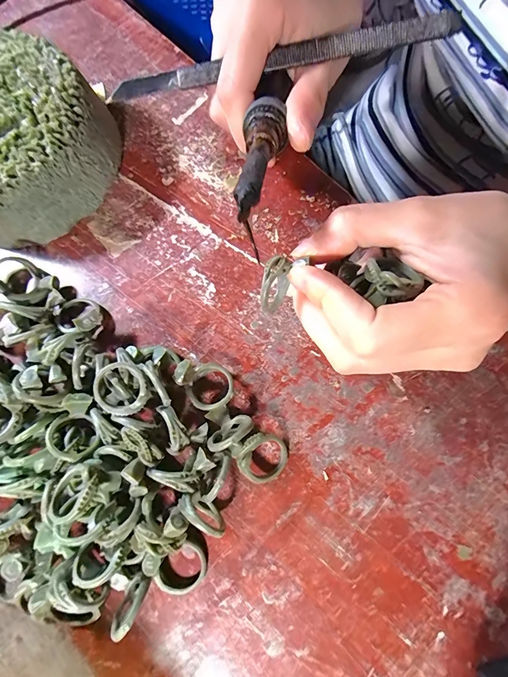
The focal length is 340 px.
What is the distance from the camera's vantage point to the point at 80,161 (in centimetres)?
18.1

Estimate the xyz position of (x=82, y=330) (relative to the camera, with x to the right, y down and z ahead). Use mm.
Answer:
(-84, -4, 170)

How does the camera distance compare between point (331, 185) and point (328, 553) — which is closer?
point (328, 553)

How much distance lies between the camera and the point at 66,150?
17.2 centimetres

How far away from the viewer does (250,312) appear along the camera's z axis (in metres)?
0.19

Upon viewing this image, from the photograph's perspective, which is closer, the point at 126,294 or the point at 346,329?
the point at 346,329

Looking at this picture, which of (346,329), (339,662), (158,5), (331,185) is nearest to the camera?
(346,329)

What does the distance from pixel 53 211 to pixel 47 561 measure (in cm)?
17.1

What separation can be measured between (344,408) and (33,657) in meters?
0.18

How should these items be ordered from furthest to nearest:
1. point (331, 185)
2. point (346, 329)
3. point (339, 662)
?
point (331, 185), point (339, 662), point (346, 329)

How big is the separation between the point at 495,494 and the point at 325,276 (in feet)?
0.44

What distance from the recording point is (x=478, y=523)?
0.16 metres

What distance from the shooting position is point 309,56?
0.521ft

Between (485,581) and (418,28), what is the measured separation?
247 mm

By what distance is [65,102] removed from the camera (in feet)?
0.56

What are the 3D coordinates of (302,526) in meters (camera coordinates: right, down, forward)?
(0.023, 0.088, 0.162)

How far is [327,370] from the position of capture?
178mm

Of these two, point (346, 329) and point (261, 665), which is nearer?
point (346, 329)

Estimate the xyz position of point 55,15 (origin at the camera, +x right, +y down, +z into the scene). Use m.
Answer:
(-0.138, -0.225, 0.240)

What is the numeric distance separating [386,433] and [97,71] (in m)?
0.29

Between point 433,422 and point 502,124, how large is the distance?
16.3 centimetres

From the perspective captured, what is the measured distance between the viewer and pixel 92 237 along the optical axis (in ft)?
0.66

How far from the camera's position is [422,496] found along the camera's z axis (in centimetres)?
16.3
